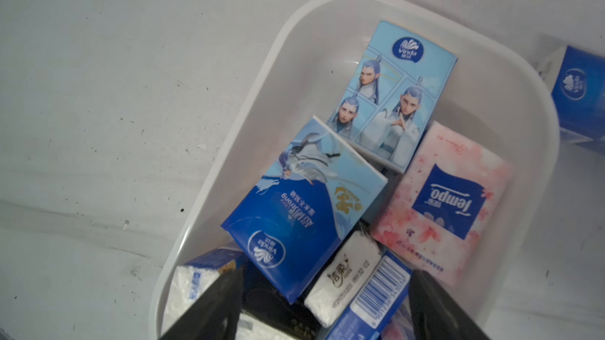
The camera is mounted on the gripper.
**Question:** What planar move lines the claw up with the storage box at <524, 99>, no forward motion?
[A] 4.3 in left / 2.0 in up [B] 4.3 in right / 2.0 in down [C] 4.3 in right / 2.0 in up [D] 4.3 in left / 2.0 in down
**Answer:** C

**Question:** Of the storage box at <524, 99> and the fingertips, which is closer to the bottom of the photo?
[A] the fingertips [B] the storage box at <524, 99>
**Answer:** A

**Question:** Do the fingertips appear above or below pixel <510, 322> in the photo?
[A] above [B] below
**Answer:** A

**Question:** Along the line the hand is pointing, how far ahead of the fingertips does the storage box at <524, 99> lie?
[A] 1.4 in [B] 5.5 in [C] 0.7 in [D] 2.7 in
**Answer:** D

